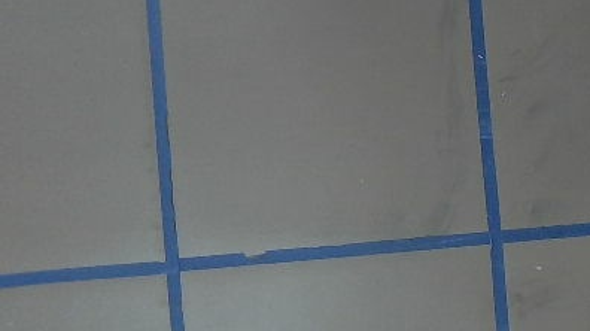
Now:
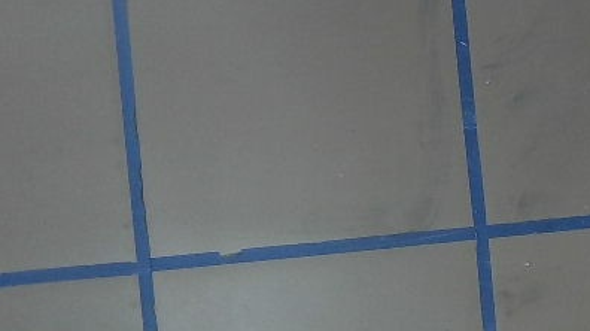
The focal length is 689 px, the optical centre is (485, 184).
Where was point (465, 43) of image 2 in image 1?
[482, 57]
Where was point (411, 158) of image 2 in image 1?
[430, 166]
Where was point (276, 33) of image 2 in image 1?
[302, 45]
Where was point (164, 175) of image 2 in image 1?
[193, 179]
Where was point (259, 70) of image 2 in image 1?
[286, 80]
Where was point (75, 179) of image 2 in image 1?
[108, 182]
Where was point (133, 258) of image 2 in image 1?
[161, 258]
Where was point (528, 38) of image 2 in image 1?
[542, 52]
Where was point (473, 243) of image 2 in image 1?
[487, 248]
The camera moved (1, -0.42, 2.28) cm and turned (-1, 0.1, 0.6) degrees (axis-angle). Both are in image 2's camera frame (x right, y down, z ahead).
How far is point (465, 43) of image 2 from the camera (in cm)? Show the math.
Same point in image 1: (482, 57)
Lens distortion: small
With the camera's turn undone = (482, 57) rotated by (1, -0.1, -0.6) degrees = (479, 45)
Disparity in x = 479 - 465 = 14 px
Pixels from centre = 479 - 485 = -6 px
Depth = (focal length × move right - pixels from centre × move ahead) / disparity = (689 × 1 - (-6) × 2.28) / 14 = (689 - (-13.68)) / 14 = 702.68 / 14 = 50.2 cm
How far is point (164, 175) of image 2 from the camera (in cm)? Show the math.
Same point in image 1: (193, 179)
Lens distortion: small
With the camera's turn undone = (193, 179) rotated by (1, -0.1, -0.6) degrees = (191, 170)
Disparity in x = 191 - 164 = 27 px
Pixels from centre = 191 - 485 = -294 px
Depth = (focal length × move right - pixels from centre × move ahead) / disparity = (689 × 1 - (-294) × 2.28) / 27 = (689 - (-670.32)) / 27 = 1359.32 / 27 = 50.3 cm
